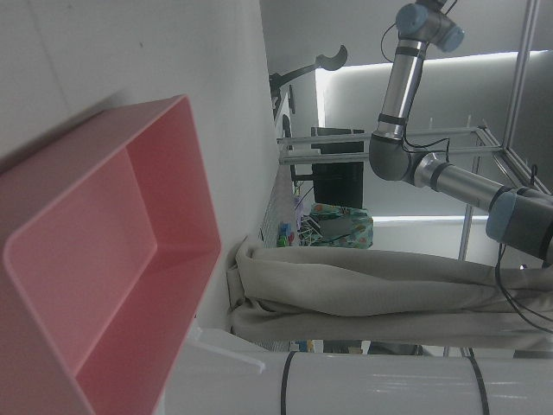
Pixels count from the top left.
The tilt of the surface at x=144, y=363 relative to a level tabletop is 89 degrees.
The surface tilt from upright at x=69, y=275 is 89 degrees.
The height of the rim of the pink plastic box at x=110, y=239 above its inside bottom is 99 mm.
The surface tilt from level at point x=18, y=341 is 88 degrees.
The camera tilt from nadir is 80 degrees.
